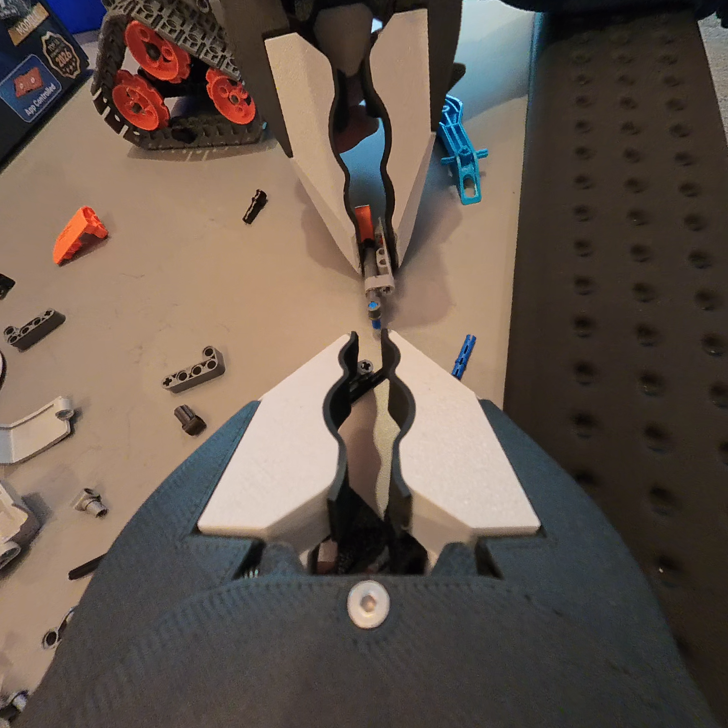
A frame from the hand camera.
* **line length the grey table @ (178, 272) to the dark blue box @ (17, 72):** 27 cm.
* **pixel (182, 605) depth:** 5 cm.
* **distance from the tracked assembly @ (174, 86) to the dark studded mat @ (639, 272):** 33 cm.
* **distance camera to the grey table @ (178, 272):** 22 cm.
* **depth at the tracked assembly @ (174, 86):** 26 cm.
